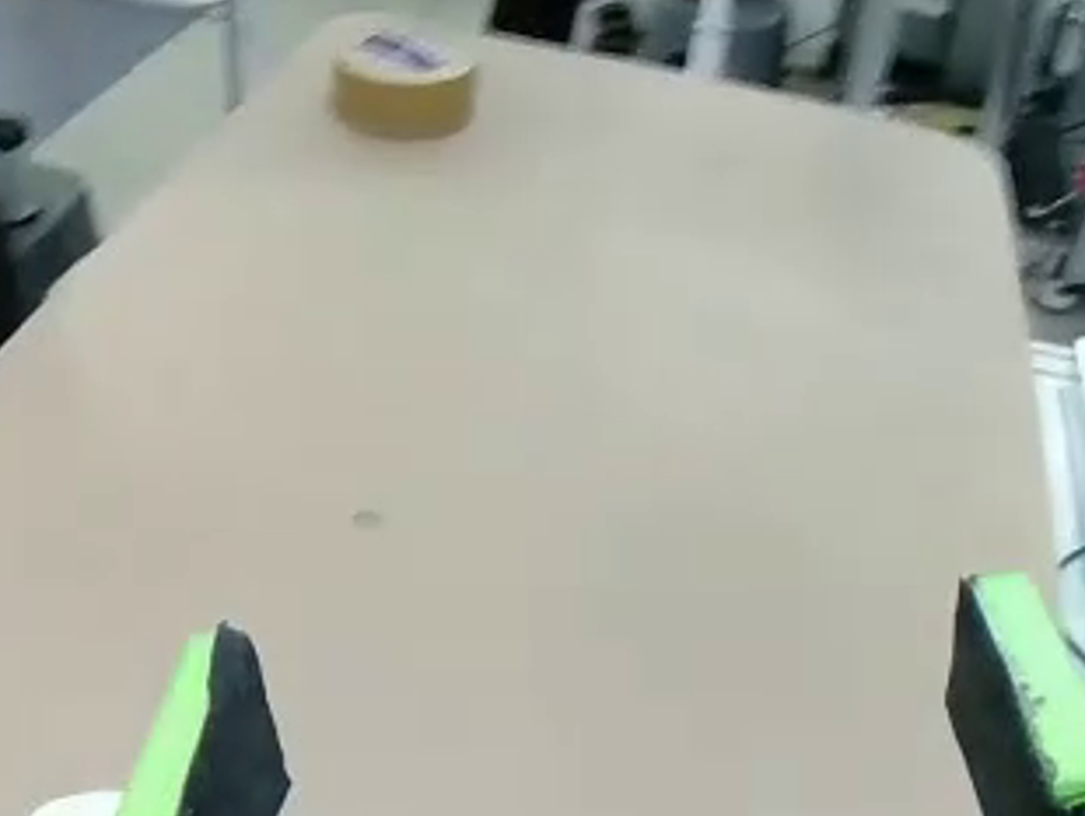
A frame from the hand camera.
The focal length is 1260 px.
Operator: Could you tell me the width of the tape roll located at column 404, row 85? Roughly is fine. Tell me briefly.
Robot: The tape roll located at column 404, row 85 is roughly 103 millimetres across.
